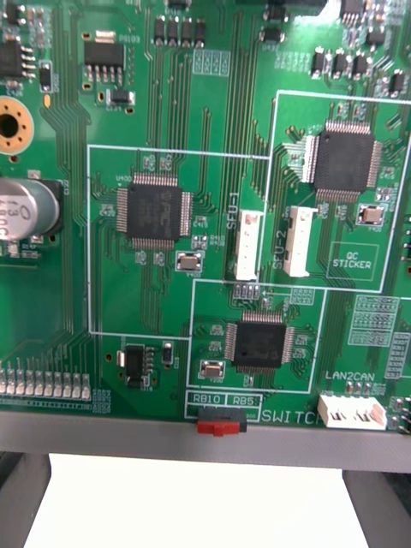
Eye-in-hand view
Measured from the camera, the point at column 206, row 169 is 0.061 metres away.
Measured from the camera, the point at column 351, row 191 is 0.061 metres away.
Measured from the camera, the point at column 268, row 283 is 0.066 metres away.
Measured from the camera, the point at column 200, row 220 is 0.063 metres away.
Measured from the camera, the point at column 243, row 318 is 0.068 metres away.
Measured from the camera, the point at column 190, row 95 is 0.058 metres away.
